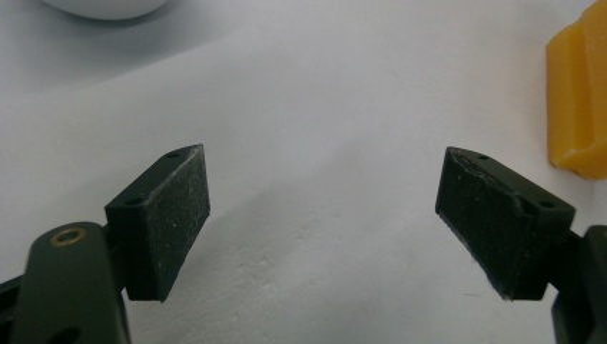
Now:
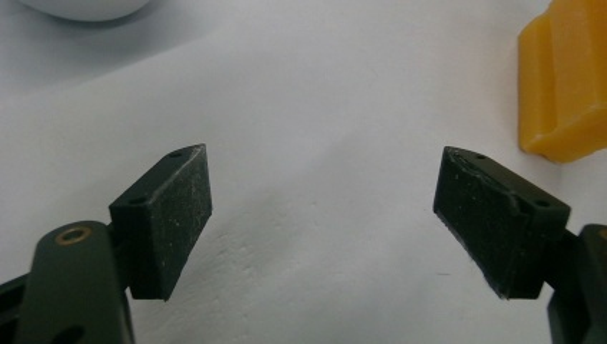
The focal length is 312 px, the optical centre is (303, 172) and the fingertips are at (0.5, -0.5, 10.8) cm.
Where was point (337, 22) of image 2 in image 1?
[360, 25]
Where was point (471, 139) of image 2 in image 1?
[499, 151]
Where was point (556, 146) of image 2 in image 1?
[590, 162]
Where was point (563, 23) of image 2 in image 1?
[597, 34]
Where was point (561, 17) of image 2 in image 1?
[595, 28]
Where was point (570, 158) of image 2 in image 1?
[604, 175]
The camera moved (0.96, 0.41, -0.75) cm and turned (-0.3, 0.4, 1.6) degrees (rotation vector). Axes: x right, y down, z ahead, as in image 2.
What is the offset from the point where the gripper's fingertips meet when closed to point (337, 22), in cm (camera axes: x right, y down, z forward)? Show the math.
In image 1: (360, 25)
Lens distortion: small
Without the rotation = (360, 25) rotated by (0.3, -0.4, -1.6) degrees = (354, 22)
Parallax in x = 354 − 337 = 17 px
Pixels from centre = 354 − 303 = 51 px
Depth = (focal length × move right − pixels from centre × move ahead) ÷ parallax = (312 × 0.96 − 51 × (-0.75)) ÷ 17 = (299.52 − (-38.25)) ÷ 17 = 337.77 ÷ 17 = 19.9 cm
Right of the camera = (x − centre x) × depth ÷ focal length = (337 − 303) × 19.9 ÷ 312 = 2.2 cm
Down from the camera = (y − centre y) × depth ÷ focal length = (22 − 172) × 19.9 ÷ 312 = -9.6 cm
From the fingertips = (right, down, depth) − fingertips = (2.2, -9.6, 19.9) − (0.5, -0.5, 10.8) = (1.7, -9.1, 9.1) cm
Would the fingertips close on that exact spot? no
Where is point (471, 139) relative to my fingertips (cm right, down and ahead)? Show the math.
In image 1: (499, 151)
Lens distortion: small
Without the rotation = (499, 151) rotated by (0.3, -0.4, -1.6) degrees = (495, 144)
Parallax in x = 495 − 471 = 24 px
Pixels from centre = 495 − 303 = 192 px
Depth = (focal length × move right − pixels from centre × move ahead) ÷ parallax = (312 × 0.96 − 192 × (-0.75)) ÷ 24 = (299.52 − (-144)) ÷ 24 = 443.52 ÷ 24 = 18.5 cm
Right of the camera = (x − centre x) × depth ÷ focal length = (471 − 303) × 18.5 ÷ 312 = 10.0 cm
Down from the camera = (y − centre y) × depth ÷ focal length = (139 − 172) × 18.5 ÷ 312 = -2.0 cm
From the fingertips = (right, down, depth) − fingertips = (10.0, -2.0, 18.5) − (0.5, -0.5, 10.8) = (9.5, -1.5, 7.7) cm
Would the fingertips close on that exact spot? no
